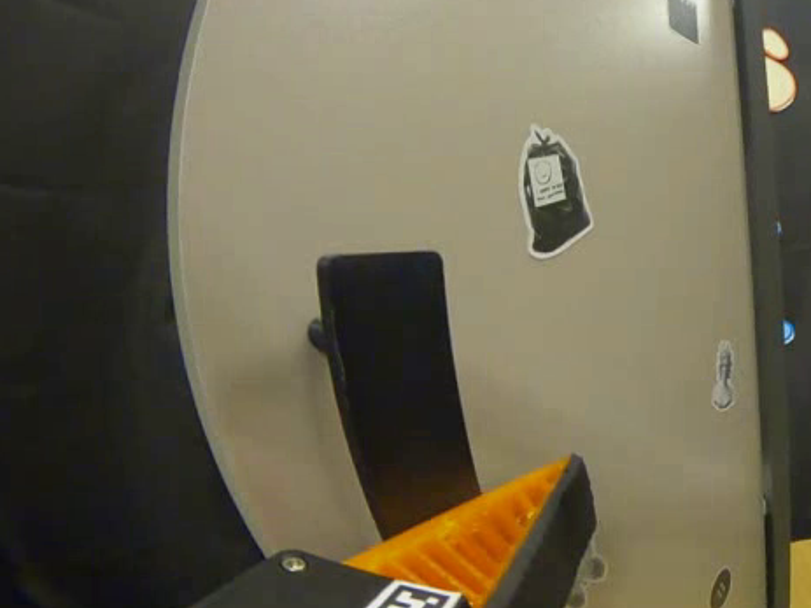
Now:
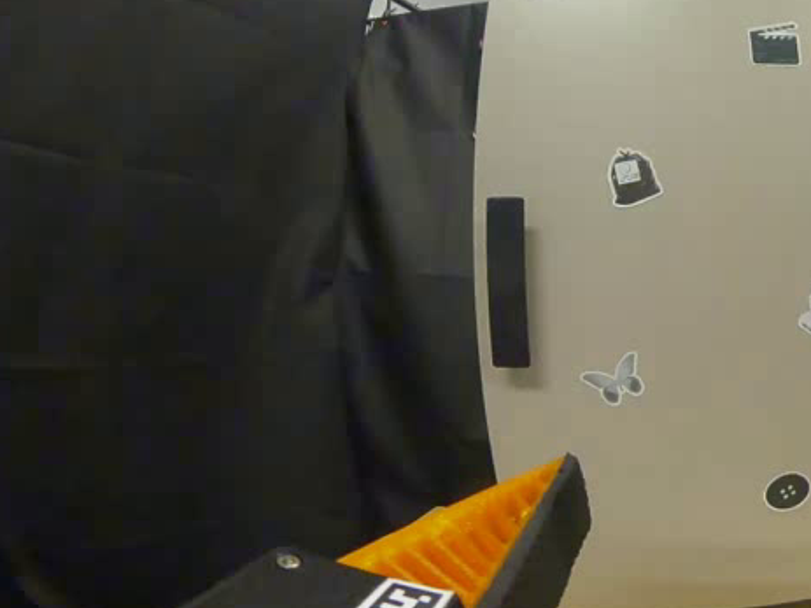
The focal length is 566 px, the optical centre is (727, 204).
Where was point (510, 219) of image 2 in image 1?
moved
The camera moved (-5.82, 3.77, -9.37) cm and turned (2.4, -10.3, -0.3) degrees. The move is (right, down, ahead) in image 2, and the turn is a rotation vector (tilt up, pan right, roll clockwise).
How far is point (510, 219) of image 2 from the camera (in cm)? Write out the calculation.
Same point in image 1: it moved, so can't triangulate
Depth ≈ 37.6 cm
